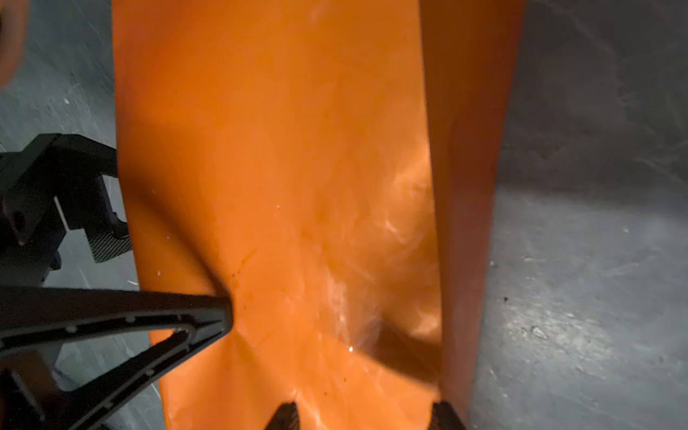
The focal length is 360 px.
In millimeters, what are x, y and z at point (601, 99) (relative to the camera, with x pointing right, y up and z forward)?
(91, 38, 124)

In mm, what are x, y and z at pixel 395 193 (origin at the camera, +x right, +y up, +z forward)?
(12, 5, 81)

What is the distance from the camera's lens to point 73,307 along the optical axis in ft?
0.383

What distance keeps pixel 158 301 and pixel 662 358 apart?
0.187 m

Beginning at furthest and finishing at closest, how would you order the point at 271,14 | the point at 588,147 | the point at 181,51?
the point at 588,147
the point at 181,51
the point at 271,14

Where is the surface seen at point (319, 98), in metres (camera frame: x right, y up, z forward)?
(-0.005, 0.026, 0.085)

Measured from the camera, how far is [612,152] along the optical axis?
12.6 centimetres

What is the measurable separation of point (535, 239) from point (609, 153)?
0.130ft

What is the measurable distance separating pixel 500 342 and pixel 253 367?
108 millimetres

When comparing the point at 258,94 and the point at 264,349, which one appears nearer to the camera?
the point at 258,94

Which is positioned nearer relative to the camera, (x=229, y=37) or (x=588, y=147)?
(x=229, y=37)

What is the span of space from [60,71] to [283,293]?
0.294 meters

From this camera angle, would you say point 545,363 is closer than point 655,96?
No

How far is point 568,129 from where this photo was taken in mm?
131

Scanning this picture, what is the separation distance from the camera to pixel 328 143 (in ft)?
0.289

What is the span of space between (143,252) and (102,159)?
2.78 inches

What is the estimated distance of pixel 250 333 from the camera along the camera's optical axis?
137 millimetres

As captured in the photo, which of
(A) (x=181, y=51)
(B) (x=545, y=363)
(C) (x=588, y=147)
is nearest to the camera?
(A) (x=181, y=51)

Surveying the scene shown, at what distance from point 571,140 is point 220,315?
14.4 cm

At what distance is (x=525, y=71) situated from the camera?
0.134m

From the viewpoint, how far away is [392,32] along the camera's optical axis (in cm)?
7.0

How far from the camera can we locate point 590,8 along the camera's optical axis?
0.392 ft

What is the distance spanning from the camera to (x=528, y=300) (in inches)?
6.00
